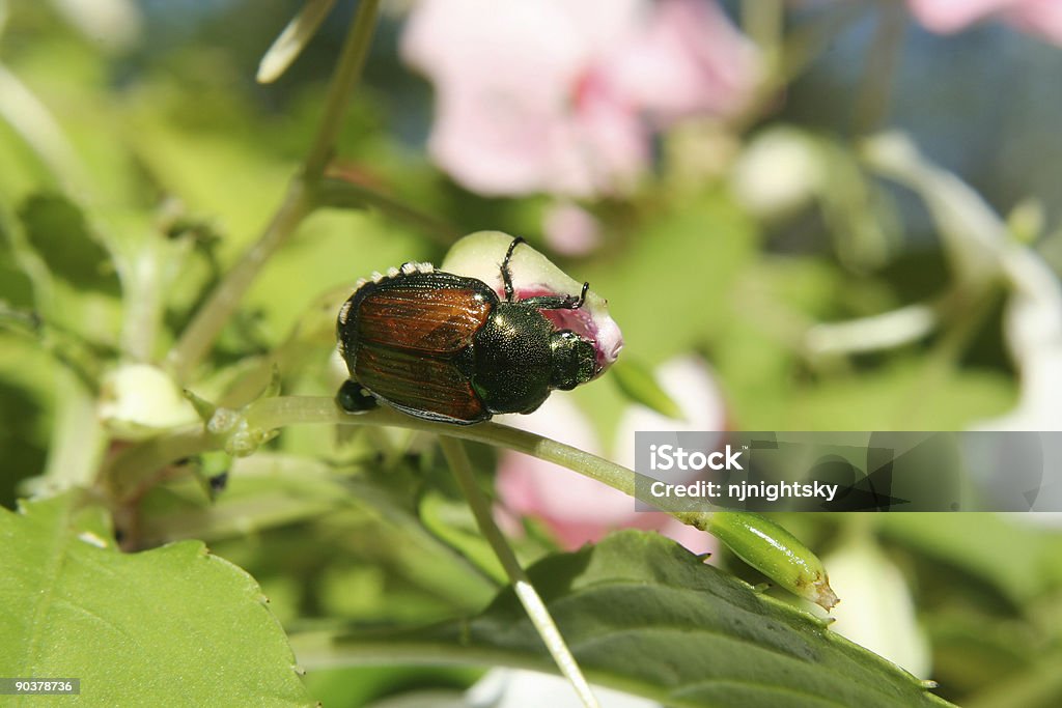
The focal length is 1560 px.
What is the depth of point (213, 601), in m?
0.071
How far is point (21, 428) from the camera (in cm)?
10.3
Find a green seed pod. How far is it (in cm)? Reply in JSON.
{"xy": [769, 551], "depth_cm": 6.4}
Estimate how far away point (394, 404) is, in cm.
6.8
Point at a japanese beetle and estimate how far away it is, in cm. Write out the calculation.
Pixel: (455, 346)
Edge pixels: (339, 340), (593, 352)
Size in pixels = √((593 − 339)² + (352 − 340)²) = 254 px
Actual size ≈ 1.1 cm
Depth = focal length × actual size / size in pixels = 1560 × 1.1 / 254 = 6.8 cm
